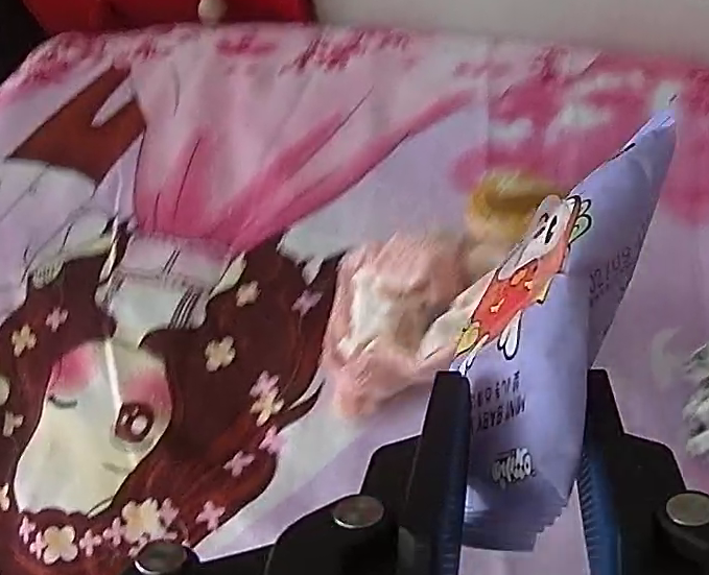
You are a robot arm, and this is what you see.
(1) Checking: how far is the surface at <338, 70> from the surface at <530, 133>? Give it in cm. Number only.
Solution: 13.3
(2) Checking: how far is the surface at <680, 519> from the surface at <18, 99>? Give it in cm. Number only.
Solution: 45.7
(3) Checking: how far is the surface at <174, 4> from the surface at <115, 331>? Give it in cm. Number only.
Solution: 31.9
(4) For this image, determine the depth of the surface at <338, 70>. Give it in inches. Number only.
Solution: 15.1
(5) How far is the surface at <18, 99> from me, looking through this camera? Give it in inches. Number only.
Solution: 15.6
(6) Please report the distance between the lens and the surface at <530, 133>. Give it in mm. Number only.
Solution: 319
